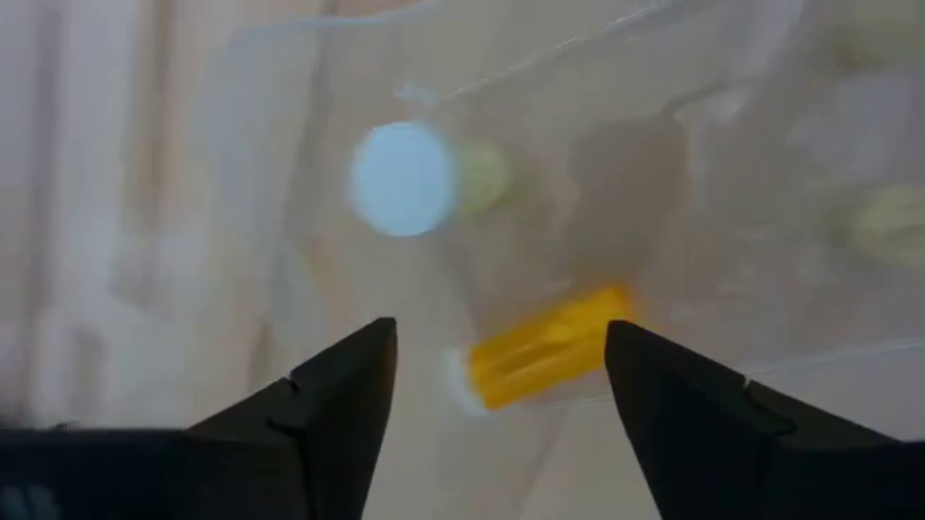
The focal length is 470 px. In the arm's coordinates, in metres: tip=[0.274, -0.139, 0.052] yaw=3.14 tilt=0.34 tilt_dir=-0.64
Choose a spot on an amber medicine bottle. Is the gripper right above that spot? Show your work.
Amber medicine bottle: at (542, 347)
Going straight down, the gripper lands at: (543, 290)
Offset right in the picture: about 0.002 m
Offset up in the picture: about -0.016 m
Picture right, in the arm's axes = (cos(yaw), sin(yaw)) = (cos(3.14), sin(3.14)) = (-1.000, 0.002)
Picture up, in the arm's axes = (-sin(yaw), cos(yaw)) = (-0.002, -1.000)
Move = offset right * picture right + offset up * picture up = 0.002 * (-1.000, 0.002) + (-0.016) * (-0.002, -1.000) = (-0.002, 0.016) m
New position = tip + move = (0.274, -0.139) + (-0.002, 0.016) = (0.272, -0.123) m
Distance to move = sqrt((-0.002)^2 + 0.016^2) = 0.016 m
Lined up (within 0.02 m)? 0.016 < 0.02, so yes
